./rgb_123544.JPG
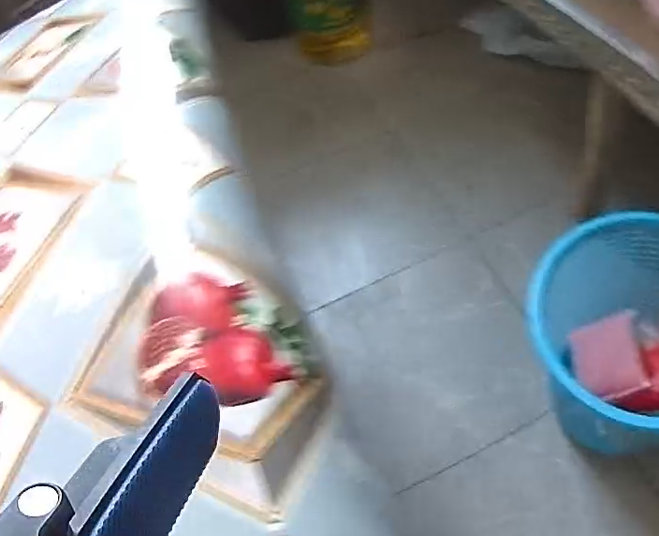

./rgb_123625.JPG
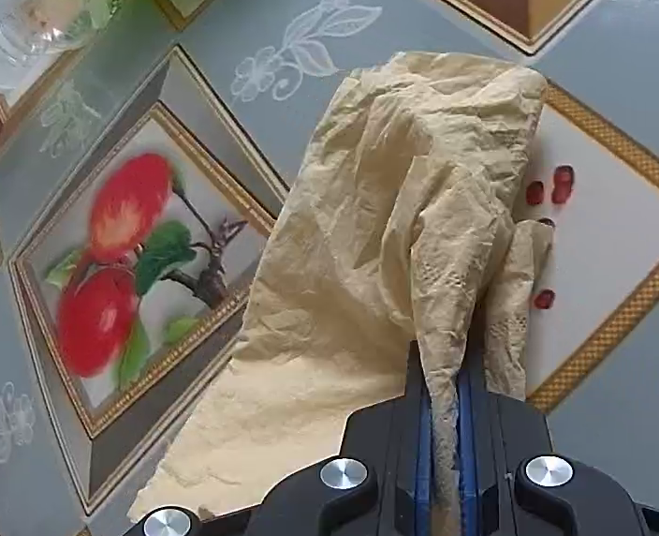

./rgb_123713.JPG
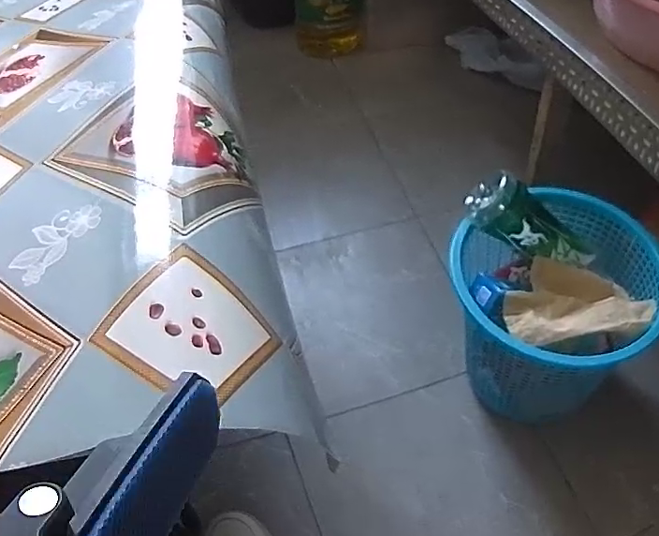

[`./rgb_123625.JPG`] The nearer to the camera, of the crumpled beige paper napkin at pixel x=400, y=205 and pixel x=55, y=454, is the crumpled beige paper napkin at pixel x=400, y=205.
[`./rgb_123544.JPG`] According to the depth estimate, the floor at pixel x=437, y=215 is 89.6 centimetres from the camera.
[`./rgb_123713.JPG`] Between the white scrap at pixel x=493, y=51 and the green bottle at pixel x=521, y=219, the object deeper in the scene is the white scrap.
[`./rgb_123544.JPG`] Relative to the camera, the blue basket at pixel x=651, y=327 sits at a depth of 60.2 centimetres.
